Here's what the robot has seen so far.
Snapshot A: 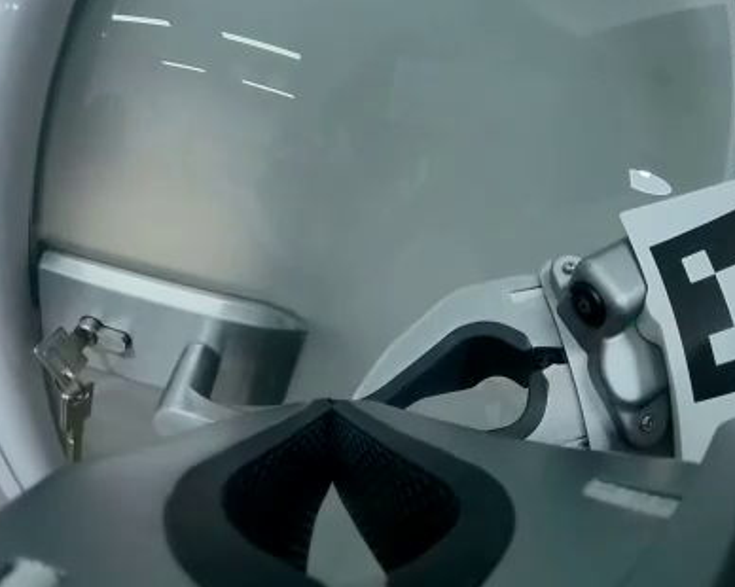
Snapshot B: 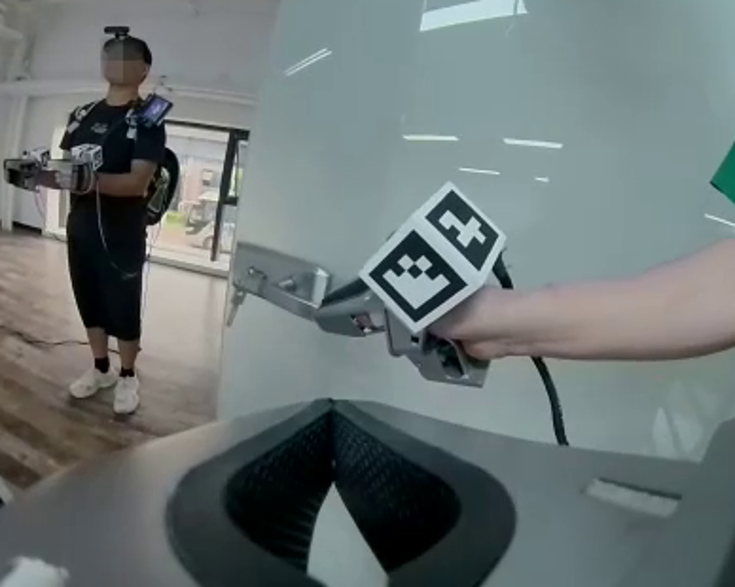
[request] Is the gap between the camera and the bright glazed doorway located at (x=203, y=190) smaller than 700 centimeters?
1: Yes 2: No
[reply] 1
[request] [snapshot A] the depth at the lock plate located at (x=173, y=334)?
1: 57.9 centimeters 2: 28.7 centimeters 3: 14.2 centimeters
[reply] 3
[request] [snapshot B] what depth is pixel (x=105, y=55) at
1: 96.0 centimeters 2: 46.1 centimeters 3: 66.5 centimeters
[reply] 3
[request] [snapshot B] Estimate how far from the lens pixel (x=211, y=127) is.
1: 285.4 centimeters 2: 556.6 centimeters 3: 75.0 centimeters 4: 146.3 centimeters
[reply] 1
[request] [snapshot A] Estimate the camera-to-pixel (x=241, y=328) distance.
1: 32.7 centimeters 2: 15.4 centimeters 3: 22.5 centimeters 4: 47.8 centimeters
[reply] 2
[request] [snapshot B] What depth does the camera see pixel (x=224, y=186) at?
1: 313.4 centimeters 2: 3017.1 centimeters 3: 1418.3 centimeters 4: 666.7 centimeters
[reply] 1
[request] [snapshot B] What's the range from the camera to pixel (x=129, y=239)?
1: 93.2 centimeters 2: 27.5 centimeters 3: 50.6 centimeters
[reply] 1
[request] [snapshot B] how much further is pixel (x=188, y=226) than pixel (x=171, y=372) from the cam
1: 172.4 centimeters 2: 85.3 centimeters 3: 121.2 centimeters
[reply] 1
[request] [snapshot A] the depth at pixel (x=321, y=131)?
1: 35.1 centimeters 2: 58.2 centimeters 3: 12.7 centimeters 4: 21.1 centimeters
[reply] 3
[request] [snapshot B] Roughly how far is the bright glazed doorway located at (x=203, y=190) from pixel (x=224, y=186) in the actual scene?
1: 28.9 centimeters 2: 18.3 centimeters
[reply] 1
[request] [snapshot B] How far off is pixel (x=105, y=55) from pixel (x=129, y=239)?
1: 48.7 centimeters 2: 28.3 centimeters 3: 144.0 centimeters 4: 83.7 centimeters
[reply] 4
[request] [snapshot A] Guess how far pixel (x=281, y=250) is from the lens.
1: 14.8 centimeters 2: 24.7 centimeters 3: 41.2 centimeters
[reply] 1
